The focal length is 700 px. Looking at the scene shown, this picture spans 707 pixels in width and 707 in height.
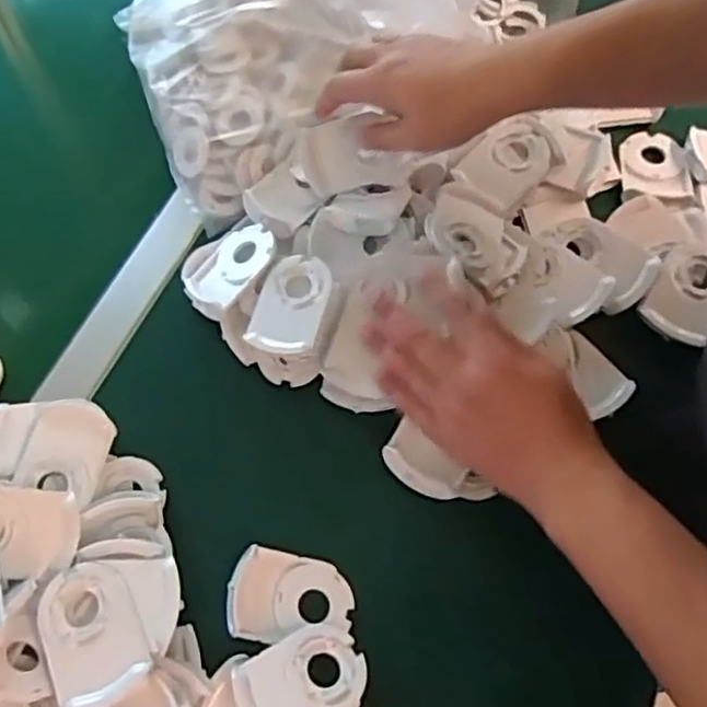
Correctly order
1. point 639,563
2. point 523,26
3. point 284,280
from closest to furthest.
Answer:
1. point 639,563
2. point 284,280
3. point 523,26

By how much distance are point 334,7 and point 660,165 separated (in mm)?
319

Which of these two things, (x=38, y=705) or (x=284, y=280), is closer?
(x=38, y=705)

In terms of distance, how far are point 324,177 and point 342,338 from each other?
0.460 feet

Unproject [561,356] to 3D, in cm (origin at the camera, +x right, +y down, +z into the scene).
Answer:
(15.9, 0.1, 55.7)

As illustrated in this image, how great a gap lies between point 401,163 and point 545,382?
233 millimetres

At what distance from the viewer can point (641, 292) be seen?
22.34 inches

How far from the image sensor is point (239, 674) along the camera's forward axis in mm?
454

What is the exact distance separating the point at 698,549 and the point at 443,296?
0.655 ft

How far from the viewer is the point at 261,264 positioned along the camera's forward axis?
54.8 centimetres

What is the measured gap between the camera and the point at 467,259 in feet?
1.76

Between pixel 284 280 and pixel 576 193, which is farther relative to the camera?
pixel 576 193

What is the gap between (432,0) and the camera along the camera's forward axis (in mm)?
562

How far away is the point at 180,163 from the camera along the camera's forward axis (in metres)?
0.62

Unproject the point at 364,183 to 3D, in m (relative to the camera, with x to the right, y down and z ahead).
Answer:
(0.009, -0.143, 0.579)

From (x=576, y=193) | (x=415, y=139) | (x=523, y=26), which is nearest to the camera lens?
(x=415, y=139)

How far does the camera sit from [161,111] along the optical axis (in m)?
0.62

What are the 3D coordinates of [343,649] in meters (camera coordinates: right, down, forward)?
(-0.008, 0.192, 0.473)

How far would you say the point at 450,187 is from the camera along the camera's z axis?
569 mm

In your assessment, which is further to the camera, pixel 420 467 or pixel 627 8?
pixel 420 467

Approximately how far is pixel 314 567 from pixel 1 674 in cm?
20.5

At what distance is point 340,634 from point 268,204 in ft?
1.11

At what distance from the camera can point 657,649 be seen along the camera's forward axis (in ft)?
1.28
